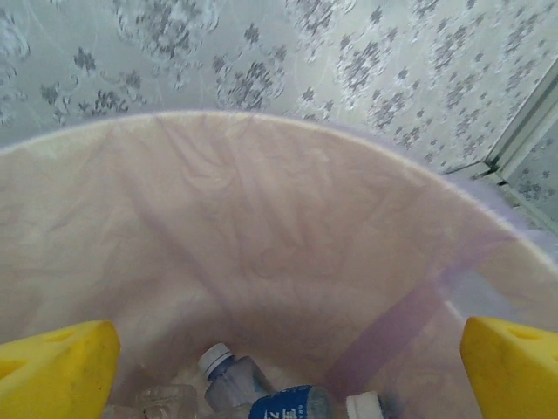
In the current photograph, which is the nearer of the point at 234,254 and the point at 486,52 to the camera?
the point at 234,254

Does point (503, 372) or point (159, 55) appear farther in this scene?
point (159, 55)

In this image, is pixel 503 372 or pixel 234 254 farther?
pixel 234 254

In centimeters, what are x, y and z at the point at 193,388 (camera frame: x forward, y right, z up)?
(32.2, -8.4, -16.8)

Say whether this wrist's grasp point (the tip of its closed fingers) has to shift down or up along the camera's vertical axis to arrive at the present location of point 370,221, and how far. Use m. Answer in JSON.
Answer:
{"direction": "up", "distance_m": 0.029}

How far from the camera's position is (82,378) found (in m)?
0.080

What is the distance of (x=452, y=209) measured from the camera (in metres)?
0.135

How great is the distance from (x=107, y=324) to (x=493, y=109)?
1.912 ft

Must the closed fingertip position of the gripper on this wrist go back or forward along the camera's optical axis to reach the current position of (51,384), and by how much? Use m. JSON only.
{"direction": "back", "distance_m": 0.023}

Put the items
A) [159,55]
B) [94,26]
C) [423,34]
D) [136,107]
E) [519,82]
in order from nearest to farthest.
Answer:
[94,26], [159,55], [136,107], [423,34], [519,82]

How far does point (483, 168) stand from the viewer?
0.621 m

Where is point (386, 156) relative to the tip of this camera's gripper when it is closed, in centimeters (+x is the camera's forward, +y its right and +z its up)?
(5.2, 4.2, 5.8)

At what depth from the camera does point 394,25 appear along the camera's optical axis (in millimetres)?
308

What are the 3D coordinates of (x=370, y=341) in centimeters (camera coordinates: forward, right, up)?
(22.6, 5.8, -8.7)

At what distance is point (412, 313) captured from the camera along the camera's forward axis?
0.587ft

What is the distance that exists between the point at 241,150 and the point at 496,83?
1.482 ft

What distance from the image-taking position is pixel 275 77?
11.47 inches

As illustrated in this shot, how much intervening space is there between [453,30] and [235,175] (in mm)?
311

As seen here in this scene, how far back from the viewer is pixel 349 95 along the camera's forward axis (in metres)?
0.348

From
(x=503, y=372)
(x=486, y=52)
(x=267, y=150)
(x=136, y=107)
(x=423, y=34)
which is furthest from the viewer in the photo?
(x=486, y=52)

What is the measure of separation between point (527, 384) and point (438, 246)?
0.084m

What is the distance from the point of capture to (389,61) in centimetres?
33.8

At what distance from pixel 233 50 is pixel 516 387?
10.16 inches

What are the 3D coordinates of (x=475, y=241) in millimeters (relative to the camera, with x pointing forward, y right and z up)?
(133, 75, -12)

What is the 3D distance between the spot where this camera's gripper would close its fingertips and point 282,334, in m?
0.228

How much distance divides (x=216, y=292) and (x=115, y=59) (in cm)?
17.8

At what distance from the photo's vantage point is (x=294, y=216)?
0.642 feet
